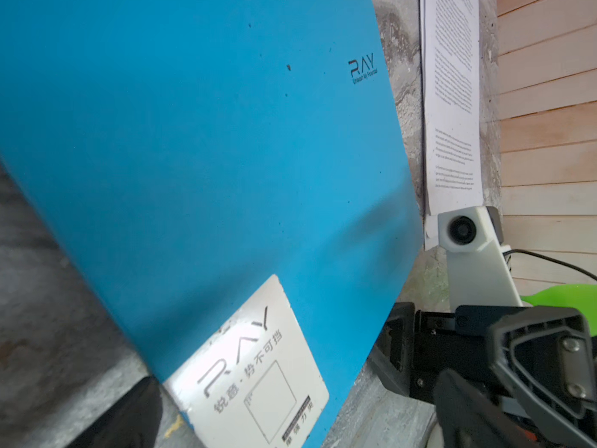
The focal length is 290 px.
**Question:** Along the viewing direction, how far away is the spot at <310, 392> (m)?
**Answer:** 0.15

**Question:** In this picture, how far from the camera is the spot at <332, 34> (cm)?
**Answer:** 16

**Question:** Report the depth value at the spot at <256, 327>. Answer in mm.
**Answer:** 121

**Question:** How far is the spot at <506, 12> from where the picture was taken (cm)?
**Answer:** 57

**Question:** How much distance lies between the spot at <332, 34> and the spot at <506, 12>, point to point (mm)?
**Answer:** 634

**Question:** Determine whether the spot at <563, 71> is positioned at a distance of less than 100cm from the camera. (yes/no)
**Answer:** Yes

